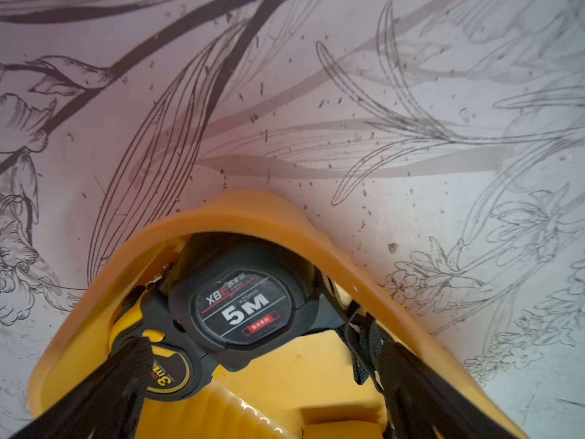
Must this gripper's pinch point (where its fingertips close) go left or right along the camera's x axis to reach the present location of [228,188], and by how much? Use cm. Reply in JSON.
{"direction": "left", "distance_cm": 2.6}

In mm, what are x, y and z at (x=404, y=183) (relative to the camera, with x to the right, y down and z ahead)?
(57, -18, 133)

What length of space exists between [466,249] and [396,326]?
0.331 feet

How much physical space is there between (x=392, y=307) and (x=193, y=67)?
0.403 ft

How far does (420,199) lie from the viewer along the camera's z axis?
5.38 inches

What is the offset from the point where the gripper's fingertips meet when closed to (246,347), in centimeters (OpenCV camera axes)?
(-1.3, 0.7, 1.9)

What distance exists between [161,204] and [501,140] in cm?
17.7

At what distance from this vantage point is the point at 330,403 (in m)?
0.190

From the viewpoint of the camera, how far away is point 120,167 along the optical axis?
12.6cm

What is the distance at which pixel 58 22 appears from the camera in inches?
4.01

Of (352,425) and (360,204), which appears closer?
(360,204)

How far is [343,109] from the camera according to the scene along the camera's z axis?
12.0cm

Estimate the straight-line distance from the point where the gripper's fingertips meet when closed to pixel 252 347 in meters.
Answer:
0.022

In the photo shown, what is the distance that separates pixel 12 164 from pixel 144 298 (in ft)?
0.354

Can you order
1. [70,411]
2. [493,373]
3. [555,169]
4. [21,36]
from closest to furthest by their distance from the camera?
[70,411]
[21,36]
[555,169]
[493,373]

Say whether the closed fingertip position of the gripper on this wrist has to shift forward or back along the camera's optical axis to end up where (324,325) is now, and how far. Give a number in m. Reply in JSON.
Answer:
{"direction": "forward", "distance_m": 0.027}

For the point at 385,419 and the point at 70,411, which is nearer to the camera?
the point at 70,411

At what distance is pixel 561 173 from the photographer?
0.134 meters

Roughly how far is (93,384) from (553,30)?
206 mm

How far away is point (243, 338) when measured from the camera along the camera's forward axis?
0.370 ft

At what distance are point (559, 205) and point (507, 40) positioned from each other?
0.272 feet

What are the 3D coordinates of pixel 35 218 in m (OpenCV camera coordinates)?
(-0.158, -0.001, 0.136)

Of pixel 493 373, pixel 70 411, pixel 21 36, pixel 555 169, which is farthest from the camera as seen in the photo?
pixel 493 373

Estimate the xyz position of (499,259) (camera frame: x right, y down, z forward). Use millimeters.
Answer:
(116, 21, 151)

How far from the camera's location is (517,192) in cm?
13.7

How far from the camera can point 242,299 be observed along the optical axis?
10.3cm

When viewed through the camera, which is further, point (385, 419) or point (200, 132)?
point (385, 419)
